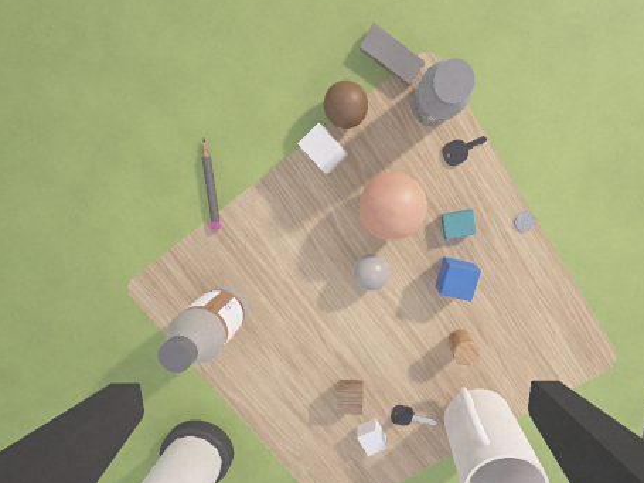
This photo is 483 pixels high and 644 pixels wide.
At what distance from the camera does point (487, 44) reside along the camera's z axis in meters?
0.381

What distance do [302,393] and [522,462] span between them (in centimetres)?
26.4

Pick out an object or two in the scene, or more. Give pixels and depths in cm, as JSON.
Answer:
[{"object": "bottle", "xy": [443, 91], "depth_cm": 29.3}, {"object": "ball", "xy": [346, 104], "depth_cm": 36.8}, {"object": "block", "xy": [323, 148], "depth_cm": 38.1}]

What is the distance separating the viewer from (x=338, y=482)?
497 millimetres

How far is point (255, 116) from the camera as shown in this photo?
42.3 cm

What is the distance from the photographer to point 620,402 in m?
0.427

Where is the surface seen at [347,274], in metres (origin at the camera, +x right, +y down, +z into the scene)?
(0.030, 0.039, 0.441)

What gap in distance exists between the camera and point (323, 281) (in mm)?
447

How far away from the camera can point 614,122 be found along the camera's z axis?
0.376 m

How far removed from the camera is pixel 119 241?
47.0cm

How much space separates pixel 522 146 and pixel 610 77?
0.327ft

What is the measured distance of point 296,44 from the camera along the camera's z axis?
40.5 cm

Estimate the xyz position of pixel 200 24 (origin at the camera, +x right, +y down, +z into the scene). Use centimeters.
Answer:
(-11.5, -20.6, 41.5)
